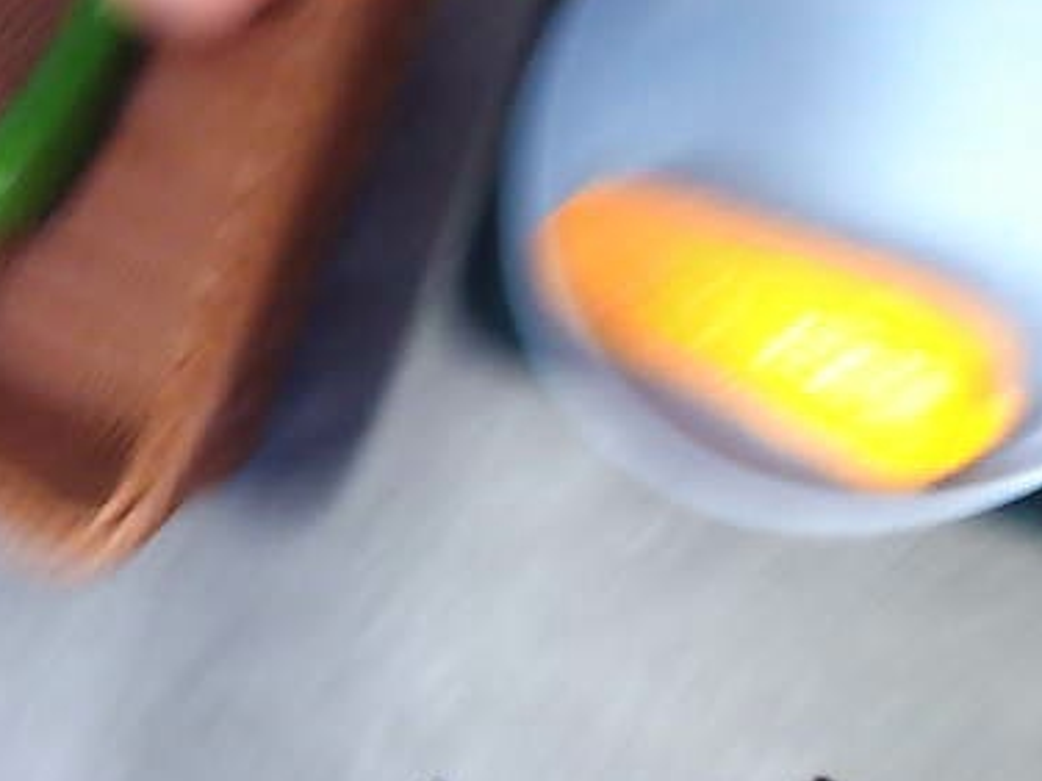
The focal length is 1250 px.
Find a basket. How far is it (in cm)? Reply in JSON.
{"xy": [137, 250], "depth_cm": 45.2}
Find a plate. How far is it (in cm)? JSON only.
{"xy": [938, 56], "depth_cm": 33.6}
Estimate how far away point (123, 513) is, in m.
0.362
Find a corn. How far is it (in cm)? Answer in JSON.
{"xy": [785, 366], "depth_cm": 29.8}
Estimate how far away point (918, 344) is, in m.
0.288
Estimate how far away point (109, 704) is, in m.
0.436
